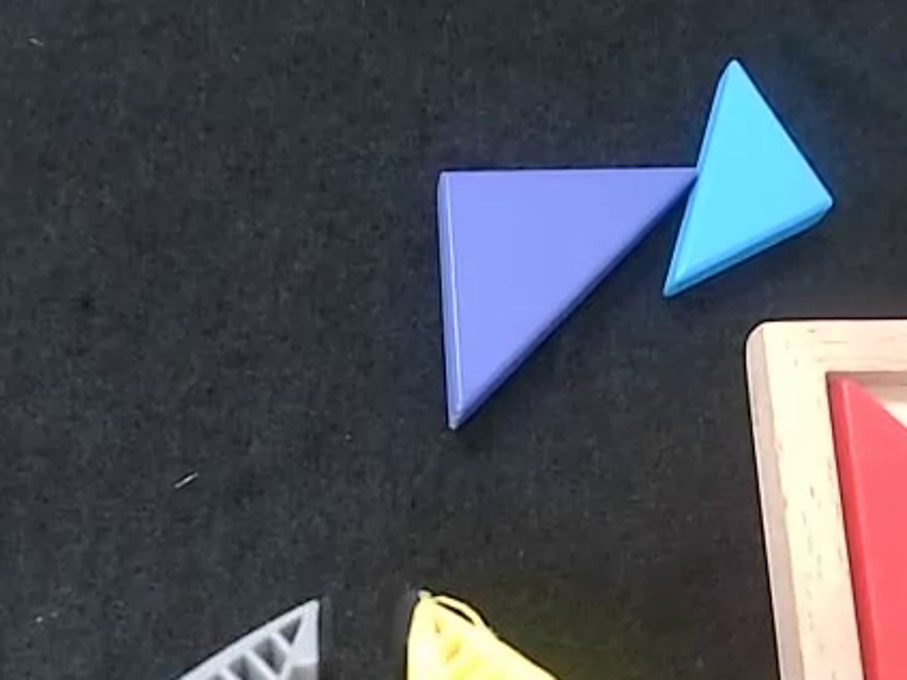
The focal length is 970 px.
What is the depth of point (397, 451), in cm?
17.4
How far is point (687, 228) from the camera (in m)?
0.176
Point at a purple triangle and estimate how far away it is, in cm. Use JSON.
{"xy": [532, 262], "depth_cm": 17.3}
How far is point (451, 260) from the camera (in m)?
0.173
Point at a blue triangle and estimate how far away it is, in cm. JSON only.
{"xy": [751, 172], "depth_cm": 17.8}
